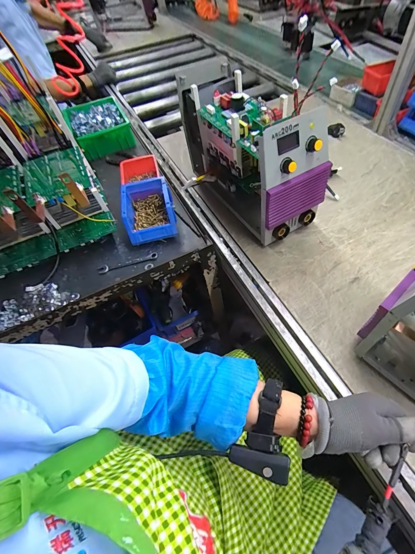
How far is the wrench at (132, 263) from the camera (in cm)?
57.8
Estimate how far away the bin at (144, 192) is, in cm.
61.4
